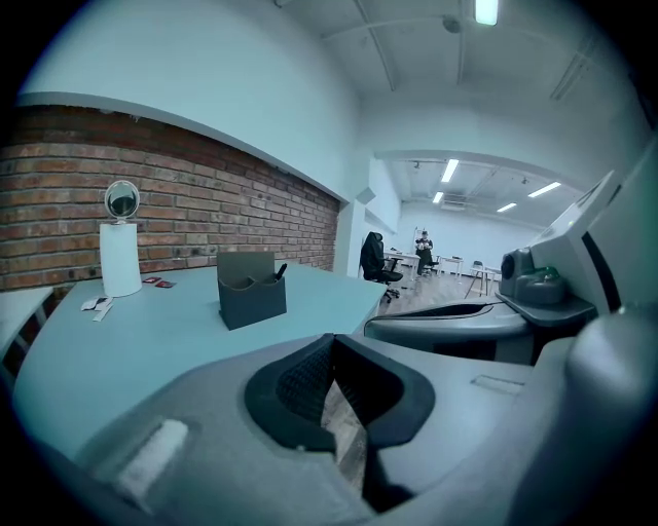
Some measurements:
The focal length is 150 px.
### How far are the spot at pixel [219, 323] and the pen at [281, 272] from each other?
Just about 19.0 centimetres.

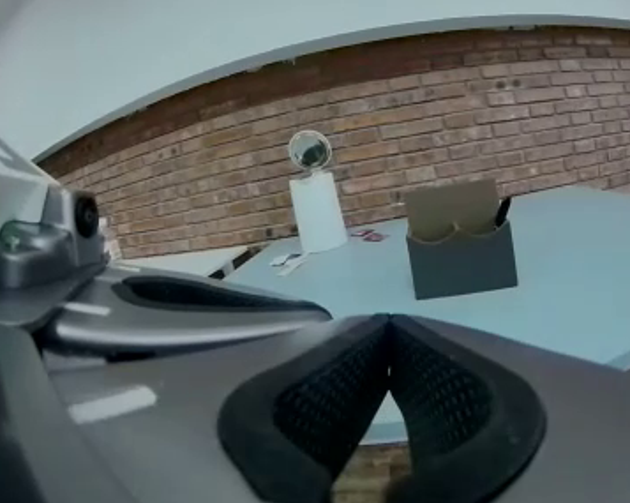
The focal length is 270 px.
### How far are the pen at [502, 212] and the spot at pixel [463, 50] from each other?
Just about 78.6 centimetres.

